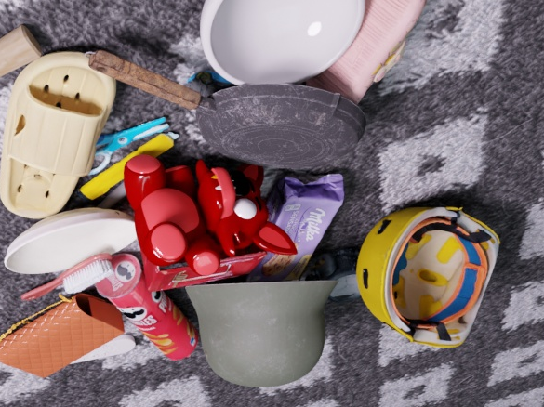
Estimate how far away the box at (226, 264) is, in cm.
117.7
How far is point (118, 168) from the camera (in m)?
1.075
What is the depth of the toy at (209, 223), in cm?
106.2
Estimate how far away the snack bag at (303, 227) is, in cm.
122.3
